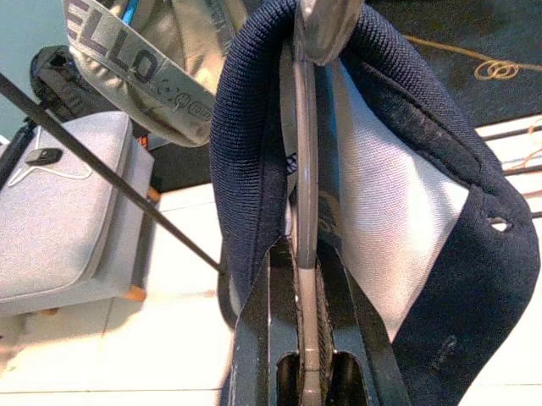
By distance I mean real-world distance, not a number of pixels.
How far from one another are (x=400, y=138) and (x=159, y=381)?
98.6 cm

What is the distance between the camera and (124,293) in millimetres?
904

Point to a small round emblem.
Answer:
(181, 100)

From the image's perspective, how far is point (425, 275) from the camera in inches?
4.50

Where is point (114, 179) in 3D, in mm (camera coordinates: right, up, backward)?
(-249, 33, -550)

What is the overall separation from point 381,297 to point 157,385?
95.6 centimetres

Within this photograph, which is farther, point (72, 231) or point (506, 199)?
point (72, 231)

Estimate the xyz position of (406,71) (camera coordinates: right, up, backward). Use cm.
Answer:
(3.9, 3.7, -9.9)

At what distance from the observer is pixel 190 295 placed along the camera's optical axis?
996mm

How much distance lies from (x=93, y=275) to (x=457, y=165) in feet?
2.769

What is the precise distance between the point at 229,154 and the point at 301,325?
0.055 m

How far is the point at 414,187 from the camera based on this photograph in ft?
0.360

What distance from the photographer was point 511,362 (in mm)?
674

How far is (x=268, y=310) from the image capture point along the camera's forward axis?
0.074 metres

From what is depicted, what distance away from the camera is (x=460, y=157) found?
10.9 cm

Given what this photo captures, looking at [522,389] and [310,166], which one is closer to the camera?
[310,166]

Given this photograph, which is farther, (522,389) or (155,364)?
(155,364)

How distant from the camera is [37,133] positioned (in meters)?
1.023
